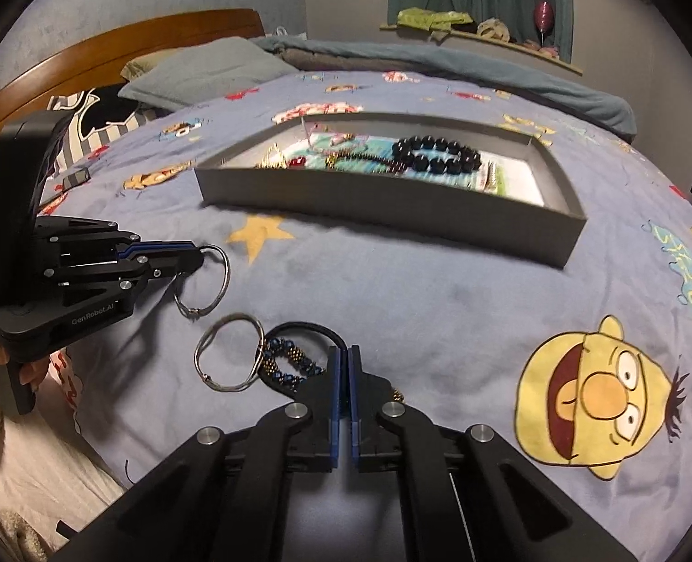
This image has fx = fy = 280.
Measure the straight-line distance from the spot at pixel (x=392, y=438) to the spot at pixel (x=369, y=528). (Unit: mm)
It's about 60mm.
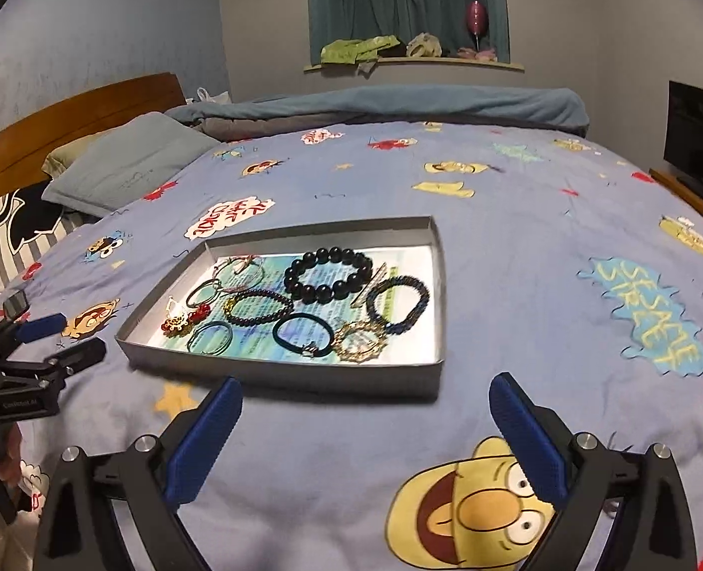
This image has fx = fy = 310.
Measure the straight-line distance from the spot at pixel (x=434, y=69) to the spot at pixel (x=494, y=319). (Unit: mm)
It's about 2234mm.
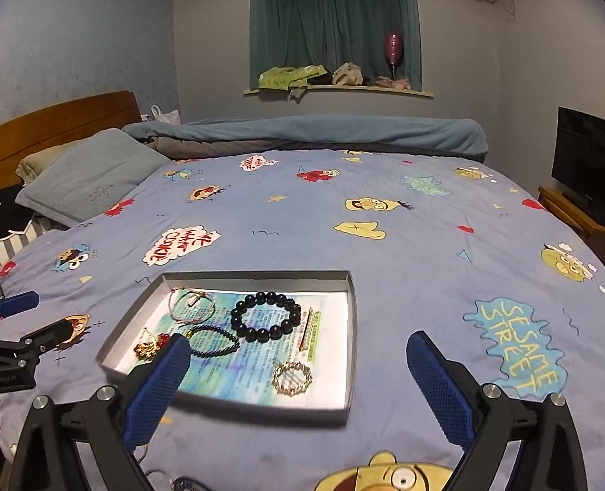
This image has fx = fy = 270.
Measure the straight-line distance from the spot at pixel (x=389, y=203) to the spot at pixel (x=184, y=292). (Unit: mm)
It's about 482mm.
